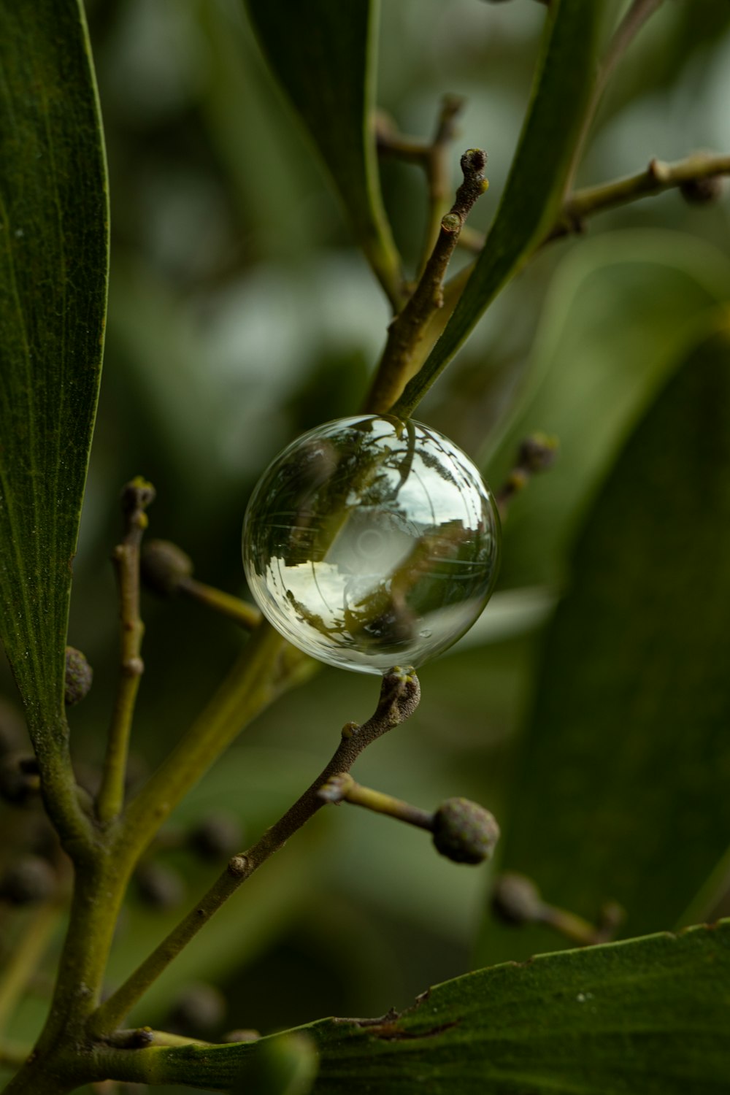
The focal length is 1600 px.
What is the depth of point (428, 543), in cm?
15.5
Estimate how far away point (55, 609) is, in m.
0.16
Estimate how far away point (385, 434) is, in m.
0.15
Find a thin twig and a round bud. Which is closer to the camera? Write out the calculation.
Thin twig: at (271, 843), depth ≈ 14.7 cm
Round bud: at (464, 831), depth ≈ 16.8 cm
Depths: 14.7 < 16.8
Closer: thin twig
